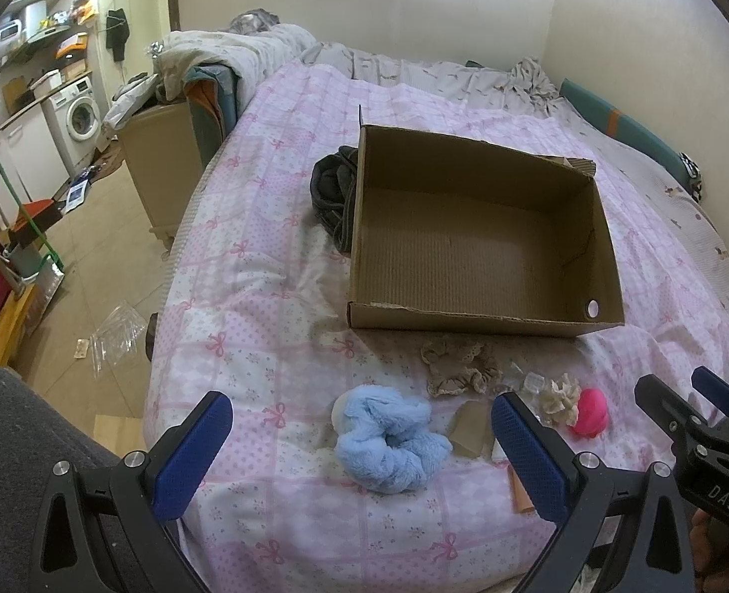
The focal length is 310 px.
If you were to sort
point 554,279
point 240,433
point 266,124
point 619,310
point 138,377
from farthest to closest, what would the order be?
point 138,377
point 266,124
point 554,279
point 619,310
point 240,433

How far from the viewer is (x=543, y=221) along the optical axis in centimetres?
36.8

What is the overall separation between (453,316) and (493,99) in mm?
1227

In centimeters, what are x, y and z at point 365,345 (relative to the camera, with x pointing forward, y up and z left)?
(28.6, -4.6, -0.1)

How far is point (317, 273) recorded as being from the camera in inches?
13.60

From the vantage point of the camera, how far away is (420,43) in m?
1.257

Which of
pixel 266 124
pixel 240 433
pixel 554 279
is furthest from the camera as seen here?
pixel 266 124

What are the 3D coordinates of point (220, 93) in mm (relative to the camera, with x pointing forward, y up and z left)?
(418, 364, 256)

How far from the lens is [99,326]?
81.7 centimetres

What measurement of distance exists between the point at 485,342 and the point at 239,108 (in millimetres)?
595

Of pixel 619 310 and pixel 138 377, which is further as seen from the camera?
pixel 138 377

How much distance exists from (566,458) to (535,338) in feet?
0.885

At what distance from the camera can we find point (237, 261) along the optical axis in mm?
332

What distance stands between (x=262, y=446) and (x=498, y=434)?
19.1 cm

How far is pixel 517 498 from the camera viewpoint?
18.9cm

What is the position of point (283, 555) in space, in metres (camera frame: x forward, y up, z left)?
(0.159, -0.187, 0.059)

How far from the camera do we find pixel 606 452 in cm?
22.1

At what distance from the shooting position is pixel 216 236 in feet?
1.213

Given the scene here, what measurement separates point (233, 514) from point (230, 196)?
0.401 meters

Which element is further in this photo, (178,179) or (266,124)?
(178,179)

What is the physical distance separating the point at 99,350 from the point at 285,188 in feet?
3.069

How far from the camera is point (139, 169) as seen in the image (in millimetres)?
706
